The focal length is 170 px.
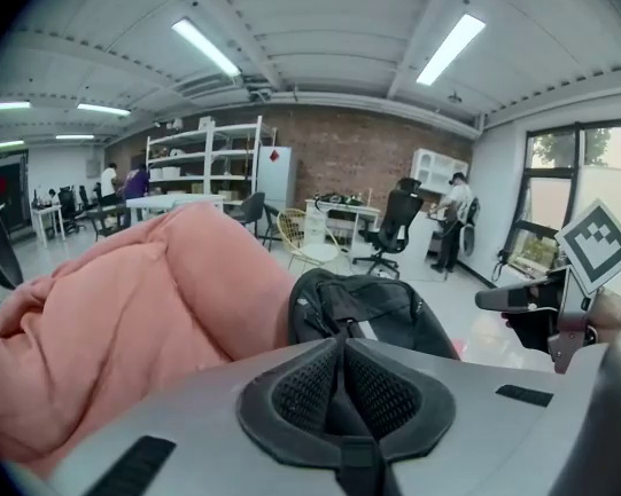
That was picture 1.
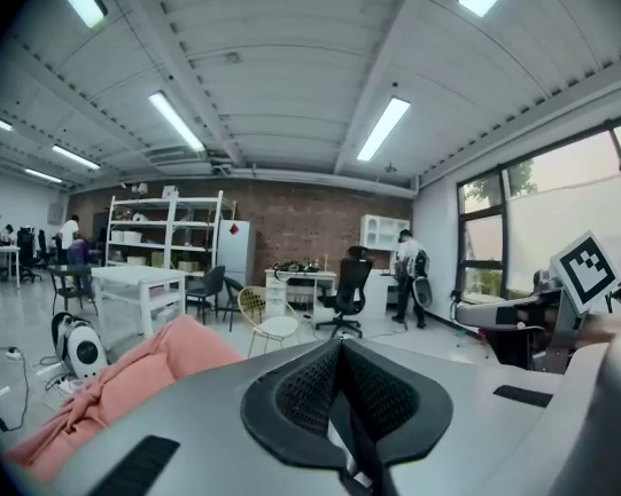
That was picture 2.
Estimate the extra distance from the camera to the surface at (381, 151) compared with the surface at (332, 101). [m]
Relative to the surface at (332, 101), the surface at (381, 151) is further back by 0.88 meters.
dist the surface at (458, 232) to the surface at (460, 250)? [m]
Going straight from the surface at (458, 232) to the surface at (460, 250) covers 0.33 meters.
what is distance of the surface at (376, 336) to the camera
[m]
From the viewpoint of this photo, the surface at (376, 336) is 2.10 meters away.
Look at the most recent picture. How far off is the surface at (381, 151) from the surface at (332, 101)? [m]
The 3D distance between the surface at (332, 101) and the surface at (381, 151) comes to 1.32 meters.
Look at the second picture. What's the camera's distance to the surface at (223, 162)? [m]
The depth of the surface at (223, 162) is 3.14 meters.
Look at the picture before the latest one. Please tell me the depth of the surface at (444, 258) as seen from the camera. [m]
Seen from the camera, the surface at (444, 258) lies at a depth of 2.25 meters.
